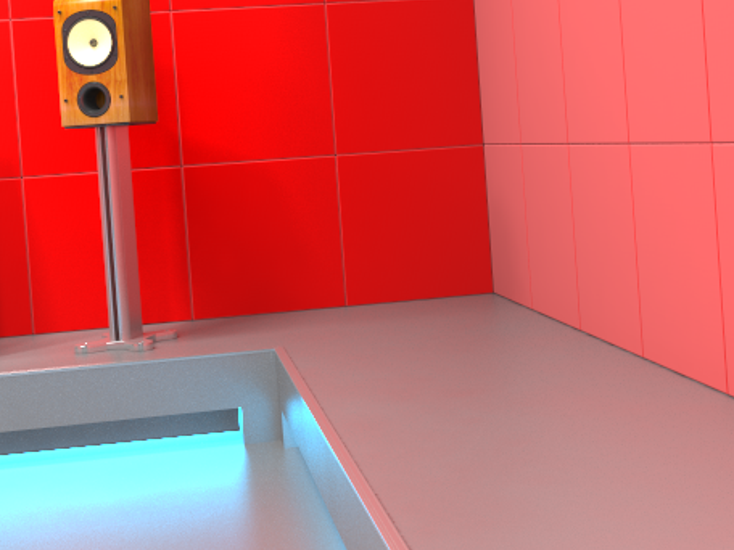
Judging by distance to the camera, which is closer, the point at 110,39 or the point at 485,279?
the point at 110,39

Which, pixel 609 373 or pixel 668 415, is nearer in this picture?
pixel 668 415

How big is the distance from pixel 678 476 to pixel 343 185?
102 inches

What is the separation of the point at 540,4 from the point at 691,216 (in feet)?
3.87

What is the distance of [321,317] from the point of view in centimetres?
450

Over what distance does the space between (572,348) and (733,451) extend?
118 centimetres

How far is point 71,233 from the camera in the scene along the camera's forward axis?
4.58 m

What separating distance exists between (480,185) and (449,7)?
1.98 ft

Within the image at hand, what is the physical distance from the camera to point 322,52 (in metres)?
4.64

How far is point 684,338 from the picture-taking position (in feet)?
9.95

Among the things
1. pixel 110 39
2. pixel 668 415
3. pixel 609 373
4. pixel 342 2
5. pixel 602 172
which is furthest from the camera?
pixel 342 2

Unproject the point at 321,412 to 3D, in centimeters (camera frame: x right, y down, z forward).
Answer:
(-9, 28, 296)

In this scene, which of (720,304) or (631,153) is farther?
(631,153)

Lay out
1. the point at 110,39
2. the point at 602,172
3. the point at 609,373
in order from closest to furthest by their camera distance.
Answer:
the point at 609,373
the point at 602,172
the point at 110,39

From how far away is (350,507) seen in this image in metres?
2.42

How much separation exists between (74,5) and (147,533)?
1.61 metres

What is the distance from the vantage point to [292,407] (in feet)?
11.4

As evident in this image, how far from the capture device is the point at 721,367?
2.84 meters

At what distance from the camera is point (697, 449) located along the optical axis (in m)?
2.41

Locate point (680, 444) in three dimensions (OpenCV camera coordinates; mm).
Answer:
(535, 289, 2451)

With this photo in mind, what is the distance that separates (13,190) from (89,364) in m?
0.93

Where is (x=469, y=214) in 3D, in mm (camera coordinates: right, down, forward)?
(342, -202, 4760)

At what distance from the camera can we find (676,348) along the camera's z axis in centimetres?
309
